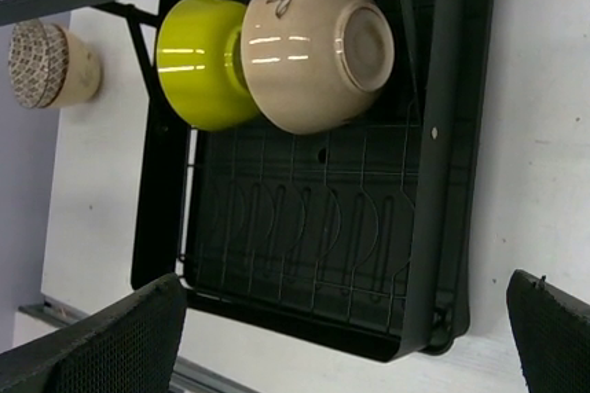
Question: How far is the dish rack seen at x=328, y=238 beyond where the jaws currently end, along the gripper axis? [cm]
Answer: 19.6 cm

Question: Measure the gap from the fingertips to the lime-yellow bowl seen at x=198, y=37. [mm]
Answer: 312 mm

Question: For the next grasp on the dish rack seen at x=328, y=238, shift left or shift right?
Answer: Left

